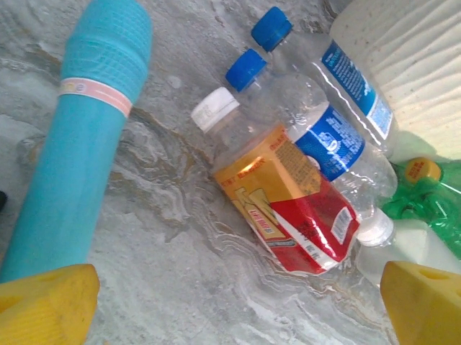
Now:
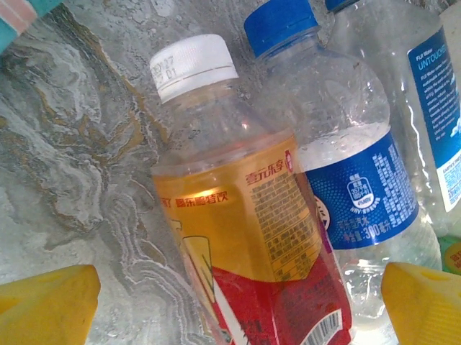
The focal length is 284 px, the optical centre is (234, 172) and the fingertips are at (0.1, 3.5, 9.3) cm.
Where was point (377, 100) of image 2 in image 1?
[316, 90]
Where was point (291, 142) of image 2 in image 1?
[282, 126]
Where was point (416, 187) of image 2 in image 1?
[360, 131]
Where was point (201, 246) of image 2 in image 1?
[259, 194]
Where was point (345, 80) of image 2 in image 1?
[294, 86]
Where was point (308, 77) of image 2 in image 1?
[274, 91]
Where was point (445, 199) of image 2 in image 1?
[379, 132]
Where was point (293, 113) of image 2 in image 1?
[274, 113]
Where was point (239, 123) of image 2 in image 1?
[250, 126]
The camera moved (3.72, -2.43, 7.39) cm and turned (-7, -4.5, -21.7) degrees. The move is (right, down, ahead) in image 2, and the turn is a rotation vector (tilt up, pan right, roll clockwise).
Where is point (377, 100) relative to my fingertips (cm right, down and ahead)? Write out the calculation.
Same point in image 1: (316, 90)
Lens distortion: small
Without the rotation = (316, 90) rotated by (7, 4.5, 21.7) degrees = (377, 92)
Disparity in y = 92 − 100 = -8 px, too small to triangulate
Estimated depth ≈ 12.0 cm
Right of the camera = (x − centre x) × depth ÷ focal length = (377 − 234) × 12.0 ÷ 284 = 6.0 cm
Down from the camera = (y − centre y) × depth ÷ focal length = (100 − 172) × 12.0 ÷ 284 = -3.0 cm
From the fingertips = (right, down, depth) − fingertips = (6.0, -3.0, 12.0) − (0.1, 3.5, 9.3) = (5.9, -6.5, 2.7) cm
Between the fingers? no
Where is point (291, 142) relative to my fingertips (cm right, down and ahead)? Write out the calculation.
Same point in image 1: (282, 126)
Lens distortion: small
Without the rotation = (282, 126) rotated by (7, 4.5, 21.7) degrees = (327, 116)
Disparity in x = 327 − 291 = 36 px
Pixels from centre = 327 − 234 = 93 px
Depth = (focal length × move right − pixels from centre × move ahead) ÷ disparity = (284 × 3.72 − 93 × 7.39) ÷ 36 = (1056.48 − 687.27) ÷ 36 = 369.21 ÷ 36 = 10.3 cm
Right of the camera = (x − centre x) × depth ÷ focal length = (291 − 234) × 10.3 ÷ 284 = 2.1 cm
Down from the camera = (y − centre y) × depth ÷ focal length = (142 − 172) × 10.3 ÷ 284 = -1.1 cm
From the fingertips = (right, down, depth) − fingertips = (2.1, -1.1, 10.3) − (0.1, 3.5, 9.3) = (2.0, -4.6, 1.0) cm
Between the fingers? no
